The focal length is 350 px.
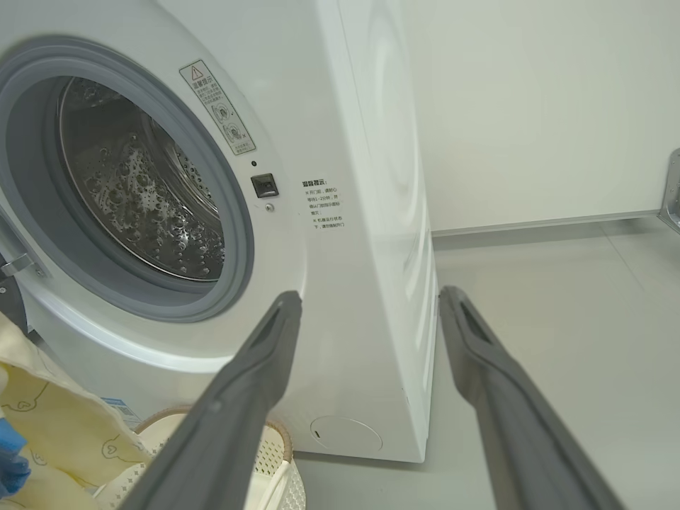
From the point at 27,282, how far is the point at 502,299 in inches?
34.61

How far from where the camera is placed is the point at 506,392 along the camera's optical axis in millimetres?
68

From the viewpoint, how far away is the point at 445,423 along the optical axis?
1.901 ft

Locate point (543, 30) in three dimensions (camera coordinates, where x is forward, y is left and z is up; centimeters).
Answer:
(65.8, -41.9, 46.3)

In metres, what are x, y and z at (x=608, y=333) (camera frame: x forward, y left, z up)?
(0.638, -0.540, -0.158)

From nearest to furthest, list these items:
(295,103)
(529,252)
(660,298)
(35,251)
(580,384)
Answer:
(295,103)
(35,251)
(580,384)
(660,298)
(529,252)

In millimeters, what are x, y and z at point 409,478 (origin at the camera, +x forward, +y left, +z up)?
(518, -108, -342)

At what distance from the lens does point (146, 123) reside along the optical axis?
0.553 m

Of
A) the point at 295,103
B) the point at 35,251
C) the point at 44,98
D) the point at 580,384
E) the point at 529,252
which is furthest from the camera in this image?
the point at 529,252

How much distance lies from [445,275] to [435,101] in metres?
0.446

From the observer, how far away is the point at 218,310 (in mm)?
460

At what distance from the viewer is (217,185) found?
0.354 metres

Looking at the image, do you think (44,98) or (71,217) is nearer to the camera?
(44,98)

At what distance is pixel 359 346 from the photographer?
15.80 inches

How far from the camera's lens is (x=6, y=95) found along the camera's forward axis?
0.375 m

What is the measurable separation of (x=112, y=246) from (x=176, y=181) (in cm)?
13.6

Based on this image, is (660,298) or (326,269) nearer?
(326,269)

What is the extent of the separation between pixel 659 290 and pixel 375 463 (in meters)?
0.711

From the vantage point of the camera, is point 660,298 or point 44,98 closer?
point 44,98

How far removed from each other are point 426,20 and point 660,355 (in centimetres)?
79.9

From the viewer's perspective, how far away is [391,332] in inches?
14.95

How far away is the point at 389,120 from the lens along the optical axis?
41.0cm

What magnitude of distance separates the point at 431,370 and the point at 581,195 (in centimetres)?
60.1
